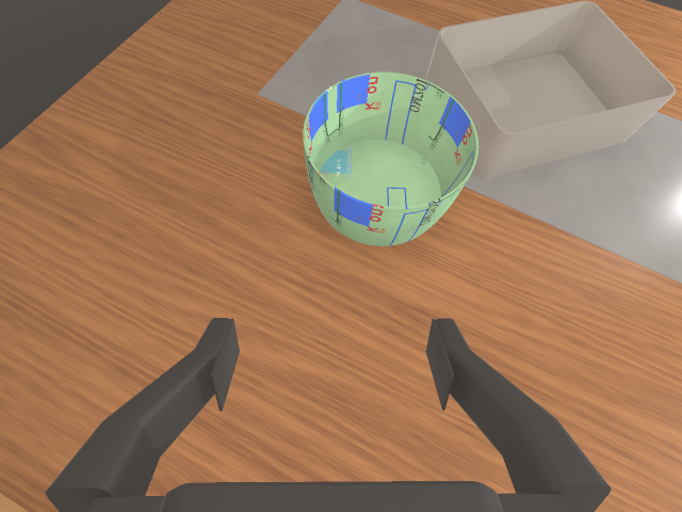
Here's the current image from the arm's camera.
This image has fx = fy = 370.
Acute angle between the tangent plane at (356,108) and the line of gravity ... 4°
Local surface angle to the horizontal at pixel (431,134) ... 83°
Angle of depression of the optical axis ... 66°
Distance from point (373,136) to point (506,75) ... 9.3 inches
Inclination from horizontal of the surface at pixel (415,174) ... 0°
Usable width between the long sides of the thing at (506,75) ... 7.0 inches
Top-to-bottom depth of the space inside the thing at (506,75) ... 2.9 inches
